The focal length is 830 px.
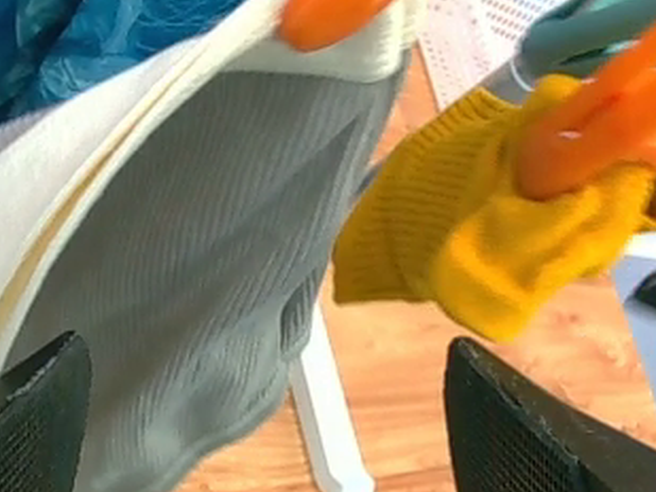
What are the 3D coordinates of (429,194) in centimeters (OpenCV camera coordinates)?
(2.0, -1.0, 16.4)

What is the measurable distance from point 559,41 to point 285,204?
5.8 centimetres

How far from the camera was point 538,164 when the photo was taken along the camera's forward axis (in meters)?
0.143

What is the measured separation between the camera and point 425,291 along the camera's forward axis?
0.161m

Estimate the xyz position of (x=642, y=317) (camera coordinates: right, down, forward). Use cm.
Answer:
(36.5, 8.3, 98.9)

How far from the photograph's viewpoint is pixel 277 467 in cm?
55.1

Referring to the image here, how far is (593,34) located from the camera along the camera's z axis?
14.5cm

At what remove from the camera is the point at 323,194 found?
0.513 feet

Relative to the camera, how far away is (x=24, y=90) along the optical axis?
357 mm

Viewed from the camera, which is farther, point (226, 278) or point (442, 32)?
point (442, 32)

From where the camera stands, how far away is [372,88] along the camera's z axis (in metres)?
0.144

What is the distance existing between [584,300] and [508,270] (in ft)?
2.586

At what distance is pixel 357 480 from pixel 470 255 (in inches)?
17.49

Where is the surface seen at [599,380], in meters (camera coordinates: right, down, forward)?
(0.271, 0.135, 0.848)

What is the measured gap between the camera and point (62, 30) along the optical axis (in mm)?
346

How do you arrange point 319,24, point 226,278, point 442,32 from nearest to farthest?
point 319,24 < point 226,278 < point 442,32

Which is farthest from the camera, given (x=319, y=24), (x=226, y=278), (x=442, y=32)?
(x=442, y=32)

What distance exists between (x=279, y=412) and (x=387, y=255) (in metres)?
0.415

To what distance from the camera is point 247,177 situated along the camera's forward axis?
155mm

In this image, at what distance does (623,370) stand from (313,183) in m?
0.808

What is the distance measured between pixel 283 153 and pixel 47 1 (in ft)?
0.760
